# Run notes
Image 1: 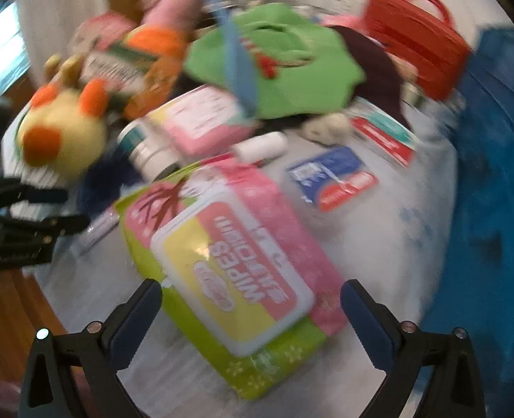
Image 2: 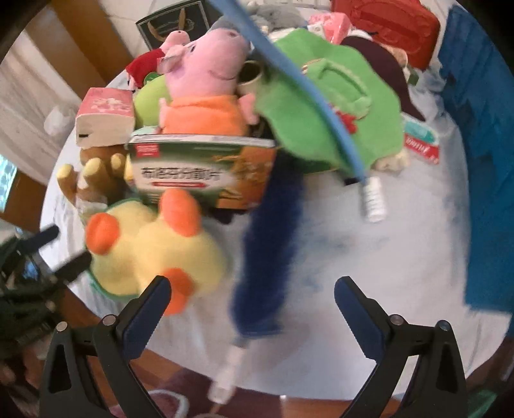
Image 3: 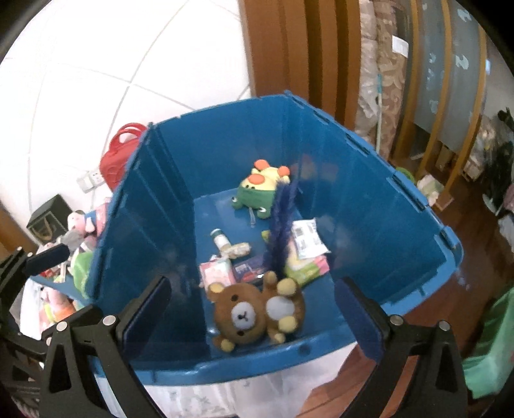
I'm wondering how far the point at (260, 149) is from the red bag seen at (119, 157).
47.3 cm.
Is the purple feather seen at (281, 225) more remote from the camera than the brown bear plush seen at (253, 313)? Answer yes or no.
Yes.
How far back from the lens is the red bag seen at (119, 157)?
53.4 cm.
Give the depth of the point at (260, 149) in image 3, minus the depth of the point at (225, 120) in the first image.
39.5 cm.
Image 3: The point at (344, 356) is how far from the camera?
31.0 cm.
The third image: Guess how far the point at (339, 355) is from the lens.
31.2 cm.
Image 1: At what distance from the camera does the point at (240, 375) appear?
11.7 cm.
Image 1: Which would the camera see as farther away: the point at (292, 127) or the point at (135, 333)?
The point at (292, 127).
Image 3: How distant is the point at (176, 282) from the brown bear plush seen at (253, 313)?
16.0 cm.
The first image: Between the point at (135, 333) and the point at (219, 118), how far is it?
18.2 cm.
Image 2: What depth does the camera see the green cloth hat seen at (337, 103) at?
16.6 cm.
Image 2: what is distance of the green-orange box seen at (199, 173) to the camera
18.7 cm.
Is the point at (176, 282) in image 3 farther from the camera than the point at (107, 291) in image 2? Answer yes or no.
Yes.
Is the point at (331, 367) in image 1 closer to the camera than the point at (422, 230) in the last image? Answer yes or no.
Yes.
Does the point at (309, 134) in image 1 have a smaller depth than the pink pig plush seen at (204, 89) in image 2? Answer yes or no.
No.
